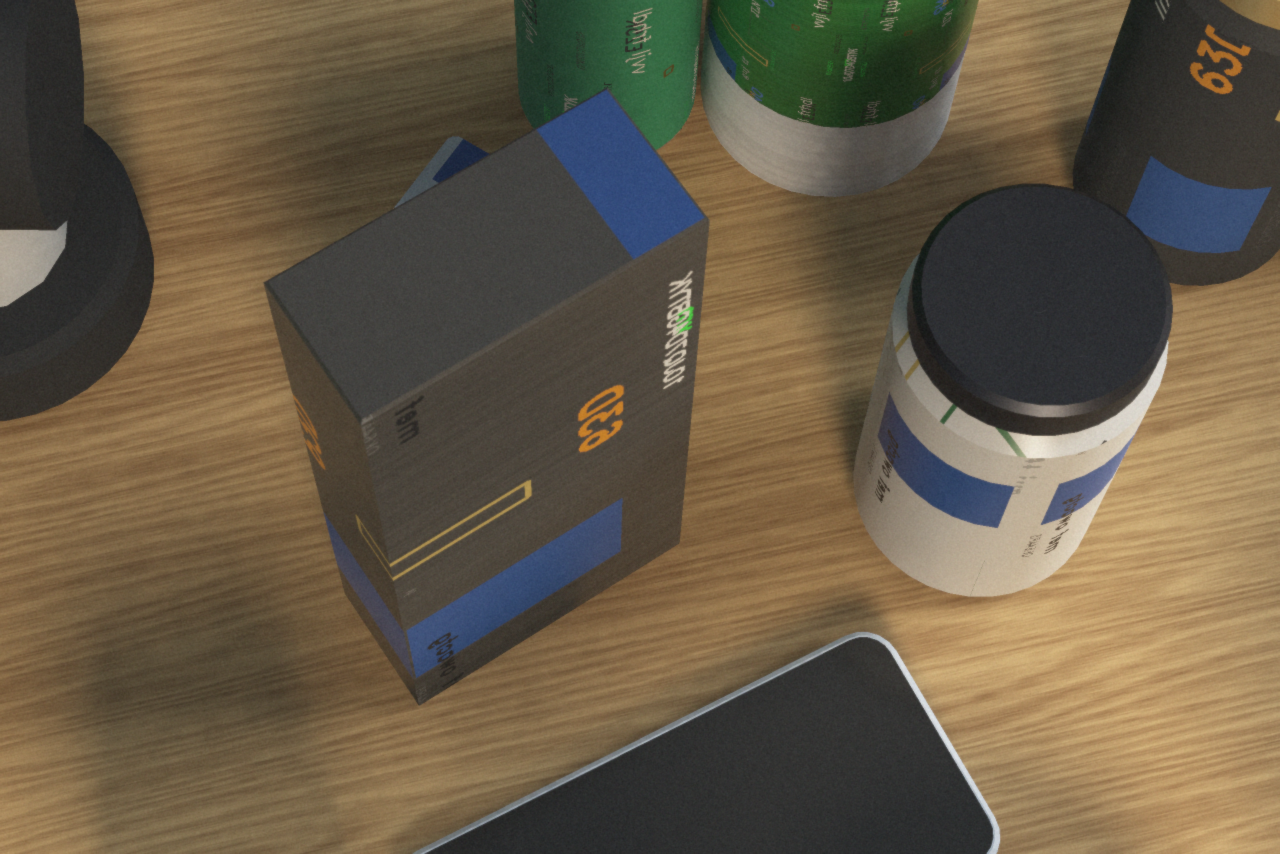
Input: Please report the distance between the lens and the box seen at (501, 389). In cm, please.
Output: 53.0
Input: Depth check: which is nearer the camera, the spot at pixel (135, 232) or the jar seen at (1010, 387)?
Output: jar seen at (1010, 387)
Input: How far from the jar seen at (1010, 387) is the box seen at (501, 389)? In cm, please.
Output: 12.6
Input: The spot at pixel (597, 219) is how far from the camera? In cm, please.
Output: 52.2
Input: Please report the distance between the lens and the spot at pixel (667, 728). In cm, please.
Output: 66.7
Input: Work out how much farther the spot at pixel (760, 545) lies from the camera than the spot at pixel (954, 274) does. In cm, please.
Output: 10.4
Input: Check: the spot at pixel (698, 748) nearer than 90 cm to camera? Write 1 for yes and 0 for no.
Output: 1
